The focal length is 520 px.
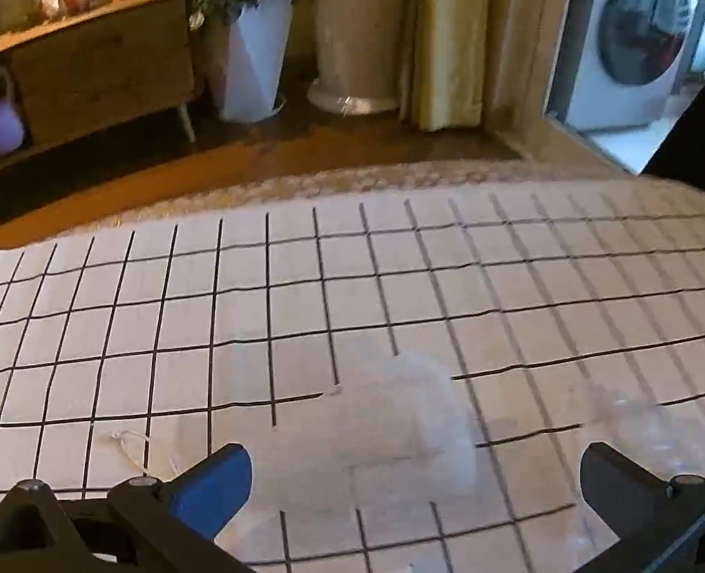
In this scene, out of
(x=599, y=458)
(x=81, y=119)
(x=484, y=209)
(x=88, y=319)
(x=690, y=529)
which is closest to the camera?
(x=690, y=529)

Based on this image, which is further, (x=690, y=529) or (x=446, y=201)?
(x=446, y=201)

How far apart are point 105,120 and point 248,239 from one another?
3.961 ft

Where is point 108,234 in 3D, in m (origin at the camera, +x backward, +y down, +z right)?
(-0.410, -0.047, -0.212)

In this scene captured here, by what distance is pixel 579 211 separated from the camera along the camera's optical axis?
0.426m

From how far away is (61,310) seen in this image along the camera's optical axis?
350mm

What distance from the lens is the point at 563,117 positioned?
1524 millimetres

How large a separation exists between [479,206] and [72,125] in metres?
1.313

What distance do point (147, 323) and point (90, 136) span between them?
1590 mm

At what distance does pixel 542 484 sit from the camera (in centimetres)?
24.8

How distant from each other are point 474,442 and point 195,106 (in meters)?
1.576

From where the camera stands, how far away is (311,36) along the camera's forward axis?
1.638 m

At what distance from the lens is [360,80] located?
1.551 m

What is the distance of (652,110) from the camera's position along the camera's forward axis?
1.691 meters

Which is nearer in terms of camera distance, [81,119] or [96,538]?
[96,538]

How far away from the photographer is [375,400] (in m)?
0.292

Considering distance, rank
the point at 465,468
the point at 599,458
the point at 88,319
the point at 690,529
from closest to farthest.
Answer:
the point at 690,529
the point at 599,458
the point at 465,468
the point at 88,319

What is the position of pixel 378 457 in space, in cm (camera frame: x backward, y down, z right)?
(-26.6, 9.1, 1.3)

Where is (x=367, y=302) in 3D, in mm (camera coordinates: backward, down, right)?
(-349, 11, 10)

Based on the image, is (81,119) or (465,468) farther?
(81,119)

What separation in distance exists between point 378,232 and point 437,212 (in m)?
0.056

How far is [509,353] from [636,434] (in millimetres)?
97

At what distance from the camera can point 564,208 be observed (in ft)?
1.405
